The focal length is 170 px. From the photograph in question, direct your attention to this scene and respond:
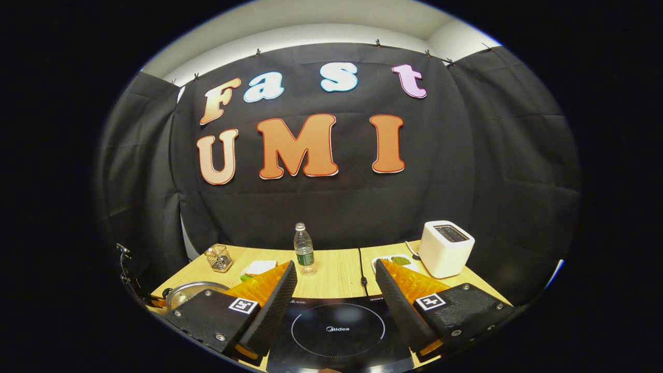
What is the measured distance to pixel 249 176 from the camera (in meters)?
0.709

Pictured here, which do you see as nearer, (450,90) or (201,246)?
(450,90)

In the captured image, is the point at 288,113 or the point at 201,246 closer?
the point at 288,113

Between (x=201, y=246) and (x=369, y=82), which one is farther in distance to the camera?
(x=201, y=246)

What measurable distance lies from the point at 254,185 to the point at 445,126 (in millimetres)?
1008

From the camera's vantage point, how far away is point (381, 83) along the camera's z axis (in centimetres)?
63.1

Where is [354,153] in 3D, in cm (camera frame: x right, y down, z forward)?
(9.4, -17.8, 68.8)

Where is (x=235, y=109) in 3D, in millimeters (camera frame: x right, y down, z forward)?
(-504, -477, 653)

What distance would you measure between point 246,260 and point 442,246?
2.472 ft

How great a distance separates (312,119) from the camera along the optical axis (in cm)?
66.6

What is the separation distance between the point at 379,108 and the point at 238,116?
688 millimetres

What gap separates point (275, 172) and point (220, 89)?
2.424 feet

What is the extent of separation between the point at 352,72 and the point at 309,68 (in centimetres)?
22.4

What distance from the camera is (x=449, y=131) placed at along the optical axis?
2.115ft

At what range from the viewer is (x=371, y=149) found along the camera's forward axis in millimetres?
683

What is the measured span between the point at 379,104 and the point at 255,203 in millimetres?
783

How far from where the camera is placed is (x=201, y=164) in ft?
2.278

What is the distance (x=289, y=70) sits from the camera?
625 mm

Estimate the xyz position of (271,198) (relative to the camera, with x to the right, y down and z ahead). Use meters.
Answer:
(-0.279, 0.042, 0.726)

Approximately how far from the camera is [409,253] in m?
0.574

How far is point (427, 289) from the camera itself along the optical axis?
0.250 feet
